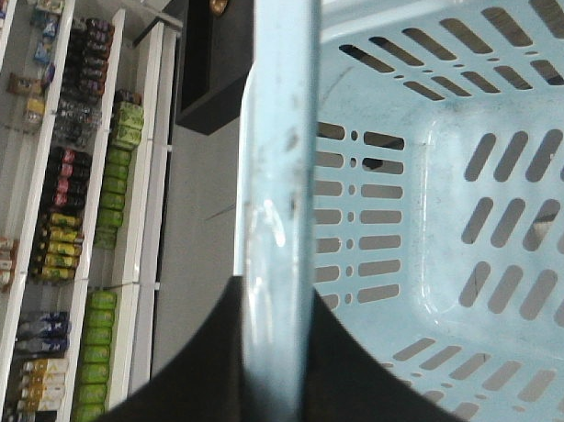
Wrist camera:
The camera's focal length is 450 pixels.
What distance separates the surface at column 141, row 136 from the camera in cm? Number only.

287

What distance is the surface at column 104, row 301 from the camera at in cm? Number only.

260

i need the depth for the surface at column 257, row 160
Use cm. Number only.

9

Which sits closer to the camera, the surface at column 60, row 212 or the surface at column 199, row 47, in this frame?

surface at column 199, row 47

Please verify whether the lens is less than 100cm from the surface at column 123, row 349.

no

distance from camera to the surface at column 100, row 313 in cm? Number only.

258

